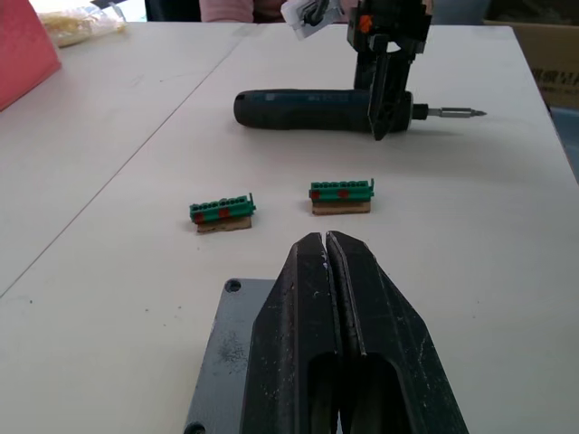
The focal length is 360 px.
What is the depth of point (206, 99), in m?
0.409
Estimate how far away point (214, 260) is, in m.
0.241
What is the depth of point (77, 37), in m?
0.553
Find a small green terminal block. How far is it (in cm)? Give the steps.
Location: (236, 207)
Edge pixels: (190, 216), (254, 203)
Size in pixels = sqrt((254 - 190)^2 + (216 - 203)^2) = 65 px
Actual size: about 4.7 cm
Depth = focal length * actual size / size in pixels = 360 * 4.7 / 65 = 26.0 cm
